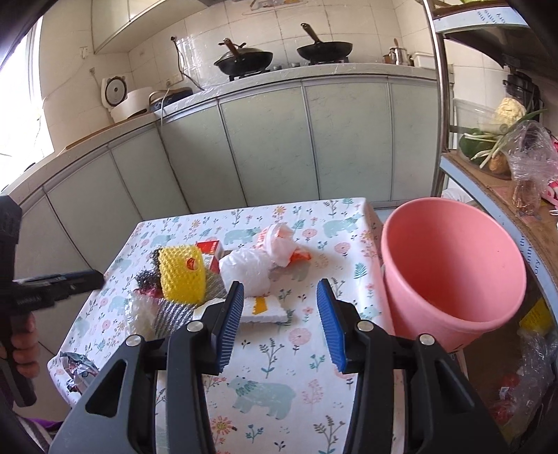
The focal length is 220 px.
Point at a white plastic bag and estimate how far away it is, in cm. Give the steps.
Pixel: (248, 267)
Opposite edges: (246, 248), (246, 297)
Size in the image = 297 - 248 = 49 px
True size ≈ 5.5 cm
Distance from the camera = focal length · true size / size in the image = 220 · 5.5 / 49 = 24.7 cm
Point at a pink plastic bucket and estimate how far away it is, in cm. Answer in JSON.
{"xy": [456, 278], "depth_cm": 28.9}
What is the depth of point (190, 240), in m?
0.38
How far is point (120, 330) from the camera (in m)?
0.23
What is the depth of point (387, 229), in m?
0.24
